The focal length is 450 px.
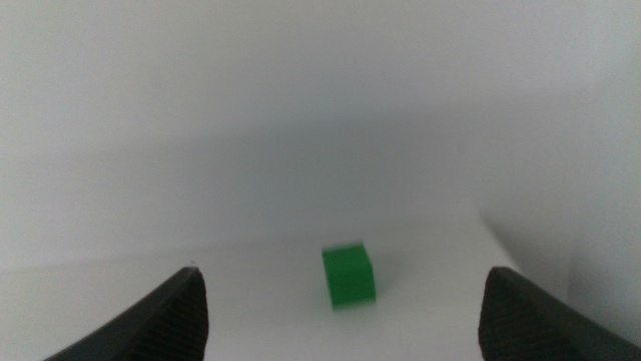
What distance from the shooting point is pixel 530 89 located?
0.571m

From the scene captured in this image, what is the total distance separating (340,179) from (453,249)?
0.173 metres

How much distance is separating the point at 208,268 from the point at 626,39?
0.551 m

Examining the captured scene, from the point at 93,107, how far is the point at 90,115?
12mm

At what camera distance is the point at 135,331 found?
0.269 feet

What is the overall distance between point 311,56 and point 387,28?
3.70 inches

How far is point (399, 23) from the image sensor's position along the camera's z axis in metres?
0.531

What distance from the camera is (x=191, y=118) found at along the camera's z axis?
1.893ft

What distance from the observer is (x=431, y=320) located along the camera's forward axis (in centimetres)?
46.0

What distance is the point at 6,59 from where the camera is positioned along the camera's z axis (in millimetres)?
540

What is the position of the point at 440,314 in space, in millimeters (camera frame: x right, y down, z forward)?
(122, 138, 466)

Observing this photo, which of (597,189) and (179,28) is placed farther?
(597,189)

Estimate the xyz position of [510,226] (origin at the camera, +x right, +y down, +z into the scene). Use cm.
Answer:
(27.8, 6.8, 66.7)

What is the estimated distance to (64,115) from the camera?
1.877 feet

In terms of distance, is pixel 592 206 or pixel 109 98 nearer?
pixel 109 98

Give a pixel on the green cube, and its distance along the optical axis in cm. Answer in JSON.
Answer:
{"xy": [349, 275], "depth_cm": 47.5}

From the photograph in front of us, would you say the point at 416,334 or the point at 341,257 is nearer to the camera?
the point at 416,334

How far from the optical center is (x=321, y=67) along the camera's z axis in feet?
1.810
